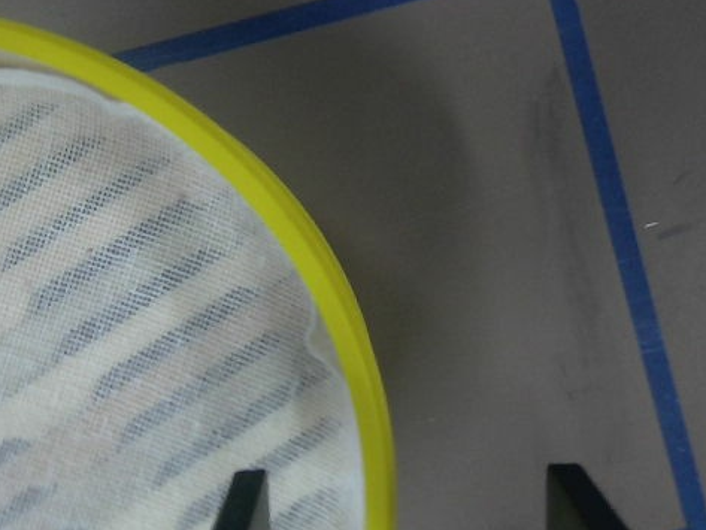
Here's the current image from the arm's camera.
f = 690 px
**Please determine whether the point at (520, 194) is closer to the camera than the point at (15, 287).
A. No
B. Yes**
A

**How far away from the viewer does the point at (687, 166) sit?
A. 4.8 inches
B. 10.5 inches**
B

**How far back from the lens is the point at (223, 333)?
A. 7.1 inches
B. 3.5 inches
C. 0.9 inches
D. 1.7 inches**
A

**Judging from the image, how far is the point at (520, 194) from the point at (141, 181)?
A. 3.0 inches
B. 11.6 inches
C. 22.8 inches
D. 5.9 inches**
D

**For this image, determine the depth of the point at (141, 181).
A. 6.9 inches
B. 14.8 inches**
A

